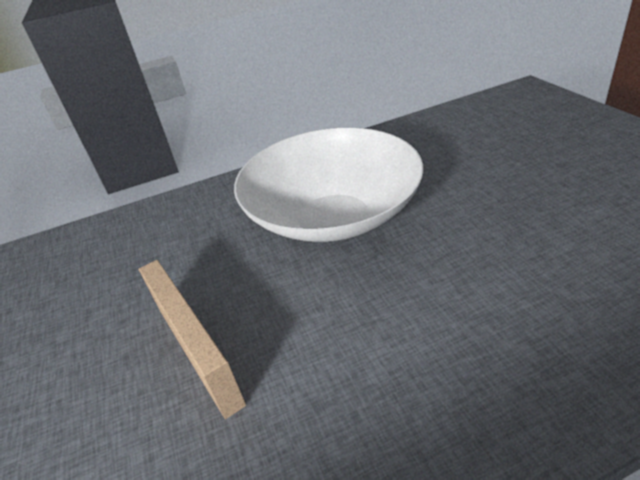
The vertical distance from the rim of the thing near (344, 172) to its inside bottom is 66 millimetres.
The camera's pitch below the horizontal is 39 deg.
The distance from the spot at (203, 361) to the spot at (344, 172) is 359 millimetres.
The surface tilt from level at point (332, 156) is 44 deg.
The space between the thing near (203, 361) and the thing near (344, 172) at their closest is 107 millimetres.
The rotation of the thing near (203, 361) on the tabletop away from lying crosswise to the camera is 55 deg.
